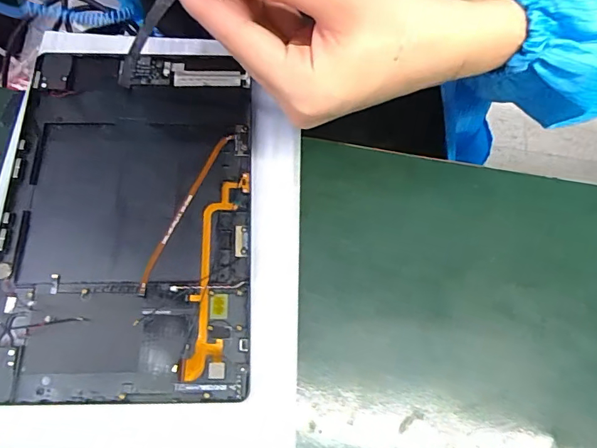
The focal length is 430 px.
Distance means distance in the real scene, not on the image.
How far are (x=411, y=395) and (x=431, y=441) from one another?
25 mm

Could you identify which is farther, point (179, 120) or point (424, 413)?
point (179, 120)

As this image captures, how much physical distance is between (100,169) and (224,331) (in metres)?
0.137

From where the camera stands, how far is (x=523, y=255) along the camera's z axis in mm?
286

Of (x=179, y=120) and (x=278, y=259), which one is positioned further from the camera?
(x=179, y=120)

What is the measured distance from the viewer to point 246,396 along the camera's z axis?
23.5cm

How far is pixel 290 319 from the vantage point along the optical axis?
0.837 ft

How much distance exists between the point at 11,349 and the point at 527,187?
0.340 metres

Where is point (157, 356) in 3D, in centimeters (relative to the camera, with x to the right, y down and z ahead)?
(-8.1, 7.6, 24.0)

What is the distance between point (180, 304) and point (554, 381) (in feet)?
0.743

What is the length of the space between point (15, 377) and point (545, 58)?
0.331m

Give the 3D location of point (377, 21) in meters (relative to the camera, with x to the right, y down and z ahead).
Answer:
(0.036, -0.092, 0.196)

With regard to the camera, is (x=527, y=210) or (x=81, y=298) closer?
(x=81, y=298)

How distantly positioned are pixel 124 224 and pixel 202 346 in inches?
3.59

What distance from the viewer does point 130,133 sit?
11.49 inches

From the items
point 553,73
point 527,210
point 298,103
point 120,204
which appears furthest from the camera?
point 527,210

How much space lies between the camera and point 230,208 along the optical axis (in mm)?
276

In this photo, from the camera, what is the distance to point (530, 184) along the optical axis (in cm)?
30.4

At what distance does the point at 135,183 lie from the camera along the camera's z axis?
27.5 centimetres

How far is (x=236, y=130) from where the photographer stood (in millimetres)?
295

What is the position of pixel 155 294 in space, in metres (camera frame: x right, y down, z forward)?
(-0.086, 0.042, 0.251)

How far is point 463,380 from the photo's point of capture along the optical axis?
0.256 m

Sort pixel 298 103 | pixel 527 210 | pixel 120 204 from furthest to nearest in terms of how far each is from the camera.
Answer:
pixel 527 210 > pixel 120 204 > pixel 298 103
